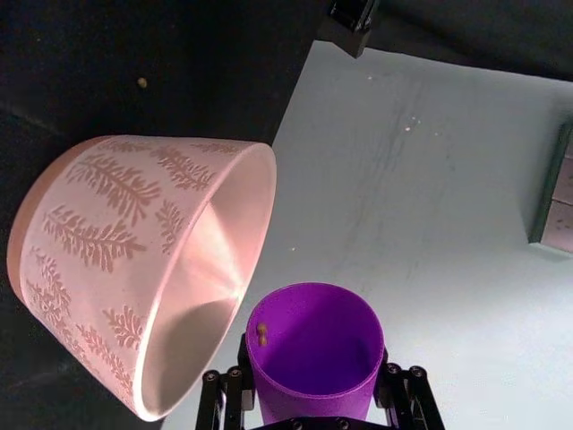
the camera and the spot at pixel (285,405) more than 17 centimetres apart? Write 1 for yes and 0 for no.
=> 0
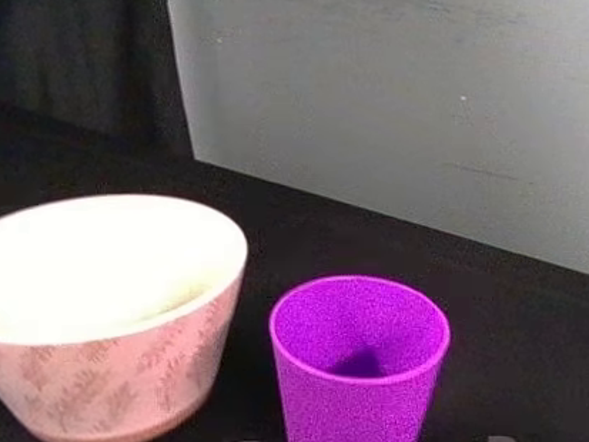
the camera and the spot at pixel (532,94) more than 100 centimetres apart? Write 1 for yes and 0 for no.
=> 0
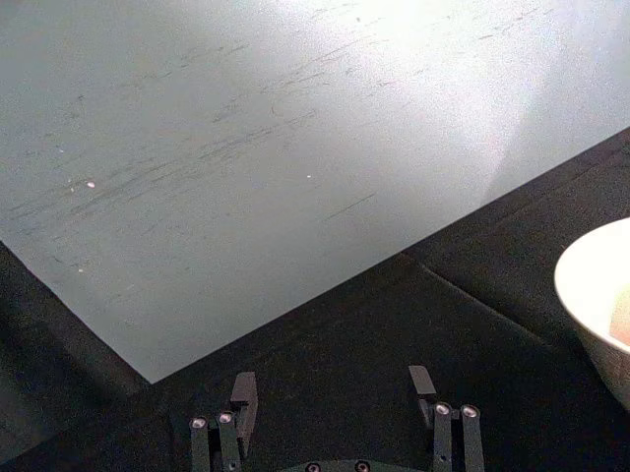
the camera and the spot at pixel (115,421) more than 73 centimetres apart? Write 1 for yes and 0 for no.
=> 0
